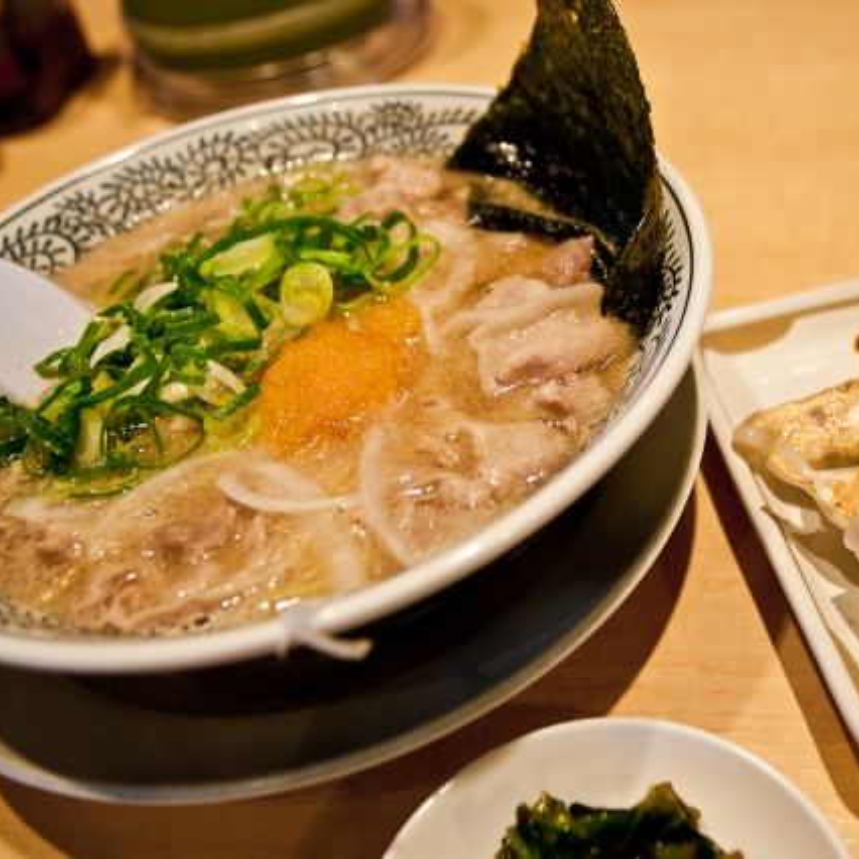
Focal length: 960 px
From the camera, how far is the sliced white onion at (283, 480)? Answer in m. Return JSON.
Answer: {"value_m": 0.218}
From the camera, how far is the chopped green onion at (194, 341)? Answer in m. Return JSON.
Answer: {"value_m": 0.241}
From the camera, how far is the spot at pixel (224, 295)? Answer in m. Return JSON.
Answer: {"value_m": 0.250}
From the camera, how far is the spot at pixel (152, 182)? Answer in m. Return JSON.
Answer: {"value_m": 0.307}
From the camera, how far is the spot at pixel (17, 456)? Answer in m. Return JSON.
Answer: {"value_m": 0.233}
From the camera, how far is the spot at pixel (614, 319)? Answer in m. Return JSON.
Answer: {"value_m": 0.239}
